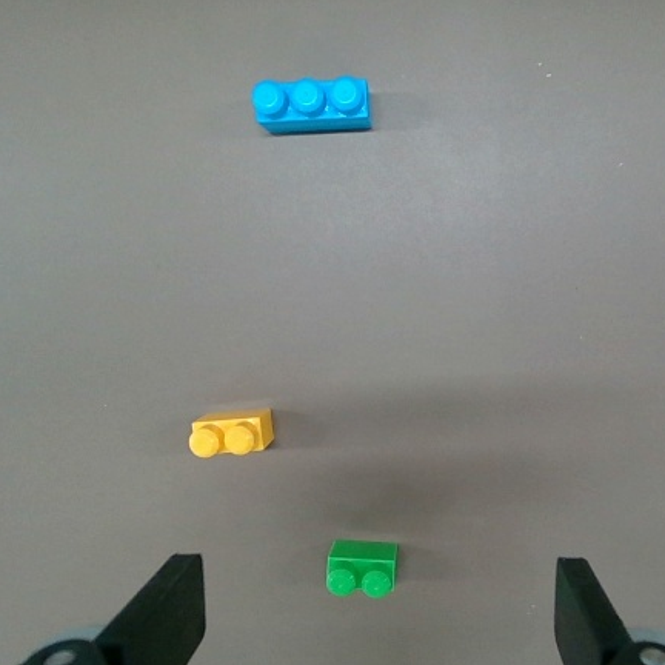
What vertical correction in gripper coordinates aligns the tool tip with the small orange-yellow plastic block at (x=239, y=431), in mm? Down by 43 mm.
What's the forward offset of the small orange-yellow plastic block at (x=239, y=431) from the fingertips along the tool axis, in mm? 348 mm.
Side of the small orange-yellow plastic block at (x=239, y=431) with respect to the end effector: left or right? Left.
